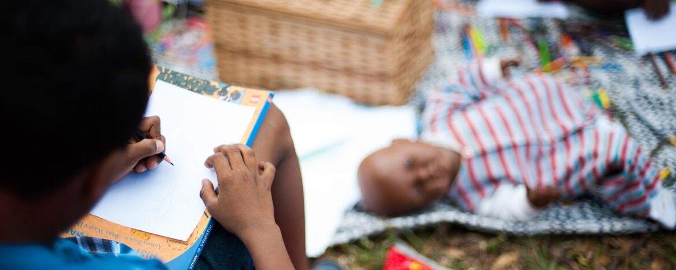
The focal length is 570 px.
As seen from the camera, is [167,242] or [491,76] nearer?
[167,242]

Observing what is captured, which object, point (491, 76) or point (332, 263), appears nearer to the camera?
point (332, 263)

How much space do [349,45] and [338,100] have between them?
0.23 metres

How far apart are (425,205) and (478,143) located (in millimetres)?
247

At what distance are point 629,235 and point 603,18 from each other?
3.03 ft

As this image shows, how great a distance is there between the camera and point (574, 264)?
1.44 metres

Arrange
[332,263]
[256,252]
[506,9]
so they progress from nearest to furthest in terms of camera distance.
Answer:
[256,252]
[332,263]
[506,9]

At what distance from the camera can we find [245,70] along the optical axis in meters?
2.04

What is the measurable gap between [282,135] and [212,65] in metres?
1.20

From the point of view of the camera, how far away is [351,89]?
194 cm

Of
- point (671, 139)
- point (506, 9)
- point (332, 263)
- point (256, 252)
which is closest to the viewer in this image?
point (256, 252)

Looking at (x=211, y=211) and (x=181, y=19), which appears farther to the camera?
(x=181, y=19)

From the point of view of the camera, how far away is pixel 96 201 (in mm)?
599

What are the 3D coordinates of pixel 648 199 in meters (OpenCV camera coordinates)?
(0.78, 0.16, 1.44)

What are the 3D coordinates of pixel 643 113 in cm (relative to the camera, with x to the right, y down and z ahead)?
(93, -7, 174)

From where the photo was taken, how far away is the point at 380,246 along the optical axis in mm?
1543

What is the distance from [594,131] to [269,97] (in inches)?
39.9

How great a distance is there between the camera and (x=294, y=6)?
70.0 inches

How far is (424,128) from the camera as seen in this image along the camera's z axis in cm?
185

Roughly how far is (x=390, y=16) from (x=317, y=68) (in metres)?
0.33

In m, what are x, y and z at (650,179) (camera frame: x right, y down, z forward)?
(0.80, 0.12, 1.47)

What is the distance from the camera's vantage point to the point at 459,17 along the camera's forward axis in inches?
89.0

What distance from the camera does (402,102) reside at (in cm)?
195
